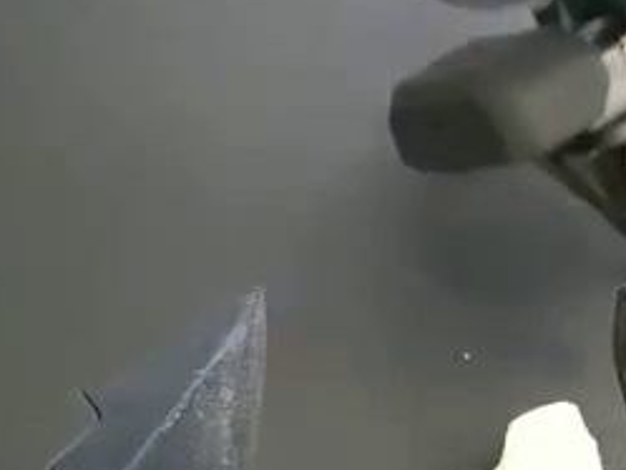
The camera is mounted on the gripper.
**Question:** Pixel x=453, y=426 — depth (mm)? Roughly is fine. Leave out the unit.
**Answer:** 266

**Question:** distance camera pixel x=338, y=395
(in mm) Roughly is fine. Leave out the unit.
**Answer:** 269

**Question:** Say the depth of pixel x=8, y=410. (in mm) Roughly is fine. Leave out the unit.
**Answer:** 259

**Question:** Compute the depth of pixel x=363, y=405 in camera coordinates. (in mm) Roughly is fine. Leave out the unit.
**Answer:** 268

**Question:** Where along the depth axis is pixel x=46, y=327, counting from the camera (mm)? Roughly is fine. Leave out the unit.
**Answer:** 275

